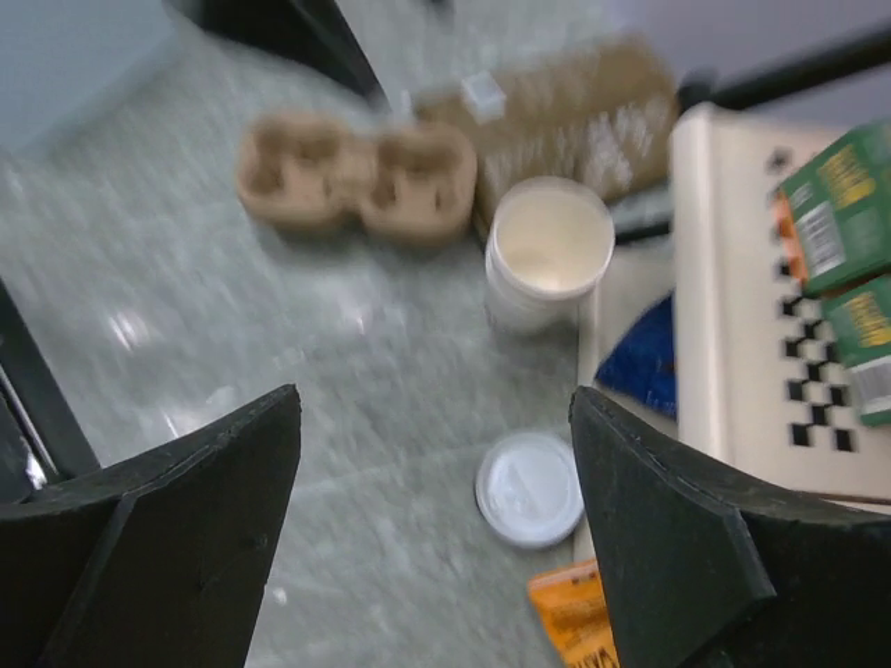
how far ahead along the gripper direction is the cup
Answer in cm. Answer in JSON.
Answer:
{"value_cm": 26.5}
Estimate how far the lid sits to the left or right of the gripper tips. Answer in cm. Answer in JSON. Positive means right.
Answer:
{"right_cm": 6.5}
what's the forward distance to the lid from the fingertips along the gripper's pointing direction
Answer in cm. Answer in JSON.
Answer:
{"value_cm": 12.0}
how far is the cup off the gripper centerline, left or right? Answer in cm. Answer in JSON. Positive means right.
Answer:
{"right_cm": 8.2}
